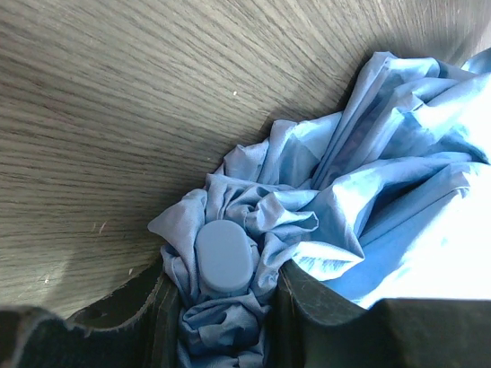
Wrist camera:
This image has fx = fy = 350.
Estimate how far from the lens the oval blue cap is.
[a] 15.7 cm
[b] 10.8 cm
b
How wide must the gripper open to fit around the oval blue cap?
1.6 cm.
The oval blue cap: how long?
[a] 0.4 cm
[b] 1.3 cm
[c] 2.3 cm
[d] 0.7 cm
c
